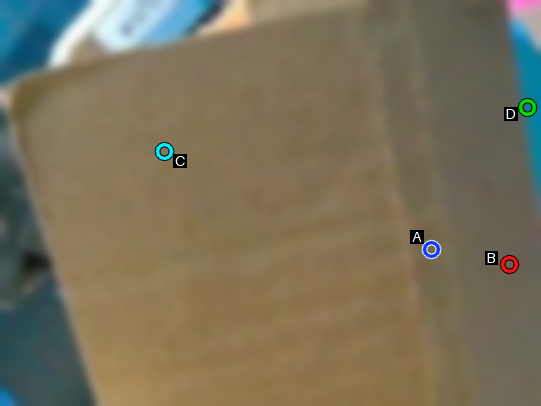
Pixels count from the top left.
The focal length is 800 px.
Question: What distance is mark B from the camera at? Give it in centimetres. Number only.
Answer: 10.4

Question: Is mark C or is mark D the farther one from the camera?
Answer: mark D

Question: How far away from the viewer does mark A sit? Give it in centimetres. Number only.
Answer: 8.8

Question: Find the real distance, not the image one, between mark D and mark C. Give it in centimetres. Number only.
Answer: 33.7

